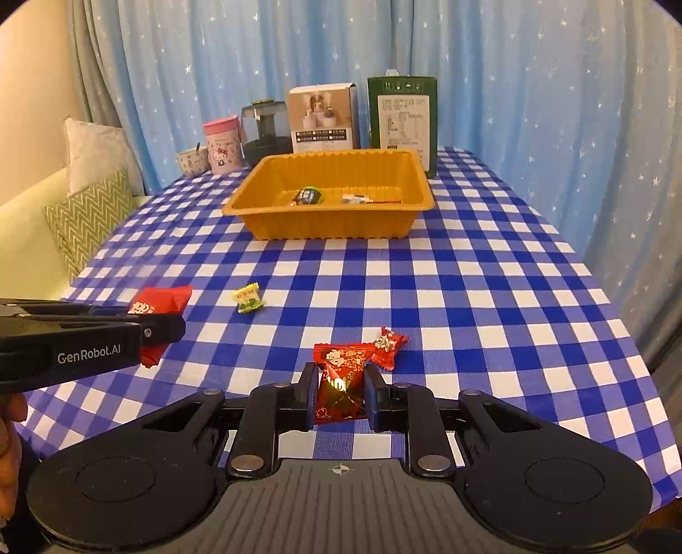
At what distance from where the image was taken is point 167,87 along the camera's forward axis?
0.95 m

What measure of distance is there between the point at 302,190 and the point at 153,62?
1.12 metres

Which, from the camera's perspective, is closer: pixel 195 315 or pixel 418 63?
pixel 195 315

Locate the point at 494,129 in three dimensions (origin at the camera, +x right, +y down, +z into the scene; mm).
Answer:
(432, -463, 729)

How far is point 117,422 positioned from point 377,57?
2.941 feet

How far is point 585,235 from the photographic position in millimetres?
826

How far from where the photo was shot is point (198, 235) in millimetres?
479

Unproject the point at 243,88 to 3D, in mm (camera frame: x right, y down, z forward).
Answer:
(-325, -687, 866)

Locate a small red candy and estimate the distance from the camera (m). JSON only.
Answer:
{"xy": [387, 347], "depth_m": 0.263}

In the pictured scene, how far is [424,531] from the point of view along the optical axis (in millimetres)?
39

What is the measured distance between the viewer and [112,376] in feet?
0.88

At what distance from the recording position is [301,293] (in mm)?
350

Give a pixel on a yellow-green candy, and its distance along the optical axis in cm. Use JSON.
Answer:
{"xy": [249, 298], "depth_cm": 33.1}

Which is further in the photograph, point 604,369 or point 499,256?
point 499,256

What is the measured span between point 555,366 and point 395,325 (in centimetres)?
16.2

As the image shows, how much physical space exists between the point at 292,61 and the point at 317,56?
0.08 meters

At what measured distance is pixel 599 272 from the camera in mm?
836

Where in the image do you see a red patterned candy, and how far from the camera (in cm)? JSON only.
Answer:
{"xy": [339, 384], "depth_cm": 13.4}

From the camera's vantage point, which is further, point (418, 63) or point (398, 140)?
point (418, 63)

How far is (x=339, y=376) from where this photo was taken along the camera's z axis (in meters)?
0.14

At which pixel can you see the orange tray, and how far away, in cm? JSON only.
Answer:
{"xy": [328, 222], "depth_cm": 40.3}
